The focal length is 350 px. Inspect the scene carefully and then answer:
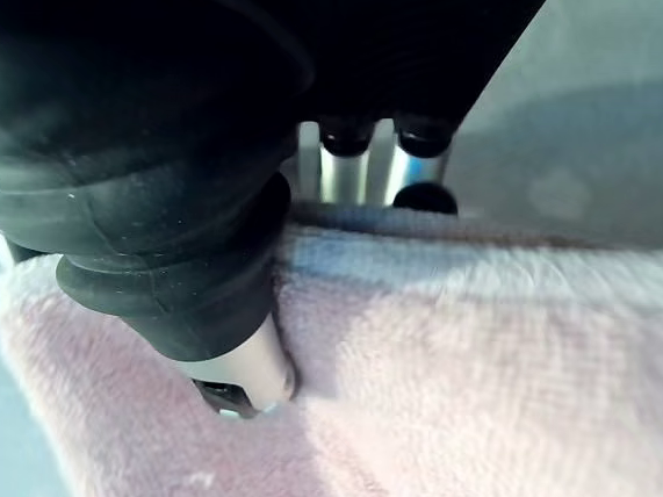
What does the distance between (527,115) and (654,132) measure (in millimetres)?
46

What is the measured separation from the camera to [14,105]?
0.041m

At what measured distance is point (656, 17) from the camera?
13.3cm

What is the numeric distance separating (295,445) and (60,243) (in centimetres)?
9.4

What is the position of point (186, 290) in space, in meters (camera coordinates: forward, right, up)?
(0.065, -0.028, -0.008)

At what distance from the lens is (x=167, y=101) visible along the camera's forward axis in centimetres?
5.1

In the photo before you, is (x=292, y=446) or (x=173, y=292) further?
(x=292, y=446)

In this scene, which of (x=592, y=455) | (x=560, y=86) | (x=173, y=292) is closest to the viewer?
(x=173, y=292)

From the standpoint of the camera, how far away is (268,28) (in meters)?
0.059

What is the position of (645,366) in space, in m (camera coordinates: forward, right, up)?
(0.094, 0.082, -0.031)

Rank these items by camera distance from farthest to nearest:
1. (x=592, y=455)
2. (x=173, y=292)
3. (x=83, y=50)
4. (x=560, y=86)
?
(x=560, y=86)
(x=592, y=455)
(x=173, y=292)
(x=83, y=50)

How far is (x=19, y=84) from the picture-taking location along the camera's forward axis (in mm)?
40

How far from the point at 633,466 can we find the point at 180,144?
0.134m

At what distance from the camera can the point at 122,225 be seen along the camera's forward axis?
0.060 meters

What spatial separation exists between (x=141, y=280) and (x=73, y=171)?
23 mm

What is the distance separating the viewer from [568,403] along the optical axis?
94mm

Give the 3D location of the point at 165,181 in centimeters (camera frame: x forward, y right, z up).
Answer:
(5.9, -2.9, 1.2)

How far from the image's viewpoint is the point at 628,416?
9.5 centimetres

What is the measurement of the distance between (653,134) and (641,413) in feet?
0.363

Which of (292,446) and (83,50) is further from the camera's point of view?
(292,446)

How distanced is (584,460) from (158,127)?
0.128 metres

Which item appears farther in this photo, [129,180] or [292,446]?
[292,446]

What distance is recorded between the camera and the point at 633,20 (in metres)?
0.135
